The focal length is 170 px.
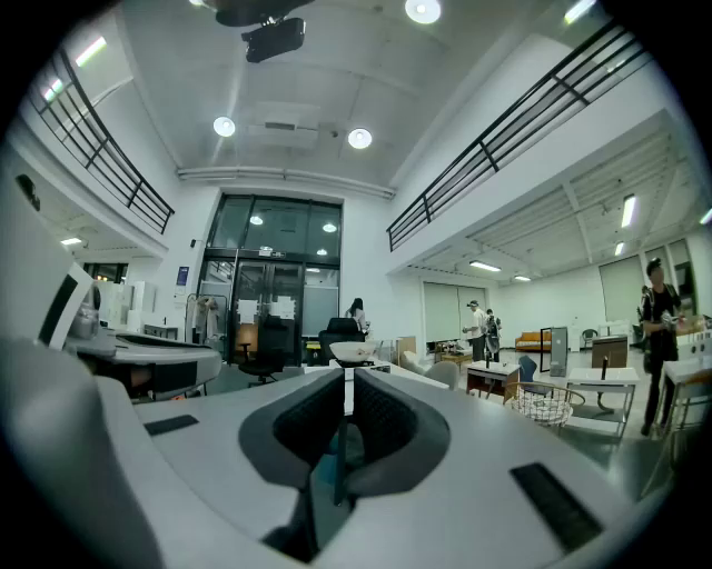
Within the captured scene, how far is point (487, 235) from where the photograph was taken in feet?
7.940

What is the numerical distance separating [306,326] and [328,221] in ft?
9.305

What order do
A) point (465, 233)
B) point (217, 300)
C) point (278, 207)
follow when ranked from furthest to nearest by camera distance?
point (278, 207), point (217, 300), point (465, 233)

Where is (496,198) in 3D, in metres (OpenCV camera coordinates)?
(1.725, -1.058, 1.492)

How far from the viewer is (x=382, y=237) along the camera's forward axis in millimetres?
4366

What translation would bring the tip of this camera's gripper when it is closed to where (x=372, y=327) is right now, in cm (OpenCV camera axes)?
(47.4, 87.6, 367.9)

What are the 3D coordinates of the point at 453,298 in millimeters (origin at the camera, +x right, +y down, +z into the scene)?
(3183, 357, 4791)

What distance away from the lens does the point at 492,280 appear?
5.408m

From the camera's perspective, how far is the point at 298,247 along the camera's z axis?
4.062 m

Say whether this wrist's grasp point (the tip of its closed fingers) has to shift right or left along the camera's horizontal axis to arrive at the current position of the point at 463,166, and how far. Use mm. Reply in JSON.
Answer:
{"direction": "right", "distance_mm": 1773}

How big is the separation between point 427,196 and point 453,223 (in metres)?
1.198

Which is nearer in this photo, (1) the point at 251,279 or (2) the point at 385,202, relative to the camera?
(1) the point at 251,279

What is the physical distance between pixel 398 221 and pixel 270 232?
10.672 feet

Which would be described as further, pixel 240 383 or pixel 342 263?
pixel 342 263

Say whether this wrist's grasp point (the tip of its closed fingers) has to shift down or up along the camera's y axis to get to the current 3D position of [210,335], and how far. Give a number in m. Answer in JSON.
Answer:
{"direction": "down", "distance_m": 0.890}

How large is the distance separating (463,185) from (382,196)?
2661mm

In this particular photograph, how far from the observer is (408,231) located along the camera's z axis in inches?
139.10

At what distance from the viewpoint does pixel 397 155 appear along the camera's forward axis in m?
3.548

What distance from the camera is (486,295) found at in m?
5.223

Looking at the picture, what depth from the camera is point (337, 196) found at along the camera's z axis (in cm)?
428.4

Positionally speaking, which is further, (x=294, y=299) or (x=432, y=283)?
(x=432, y=283)

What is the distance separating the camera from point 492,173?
163.5 cm

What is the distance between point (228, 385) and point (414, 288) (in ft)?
14.809

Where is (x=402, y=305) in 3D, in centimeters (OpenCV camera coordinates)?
(126.8, 45.6, 411.5)

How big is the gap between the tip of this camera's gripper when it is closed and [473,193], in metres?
2.707

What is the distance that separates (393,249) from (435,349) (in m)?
2.936

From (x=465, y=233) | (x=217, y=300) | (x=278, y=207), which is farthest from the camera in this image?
(x=278, y=207)
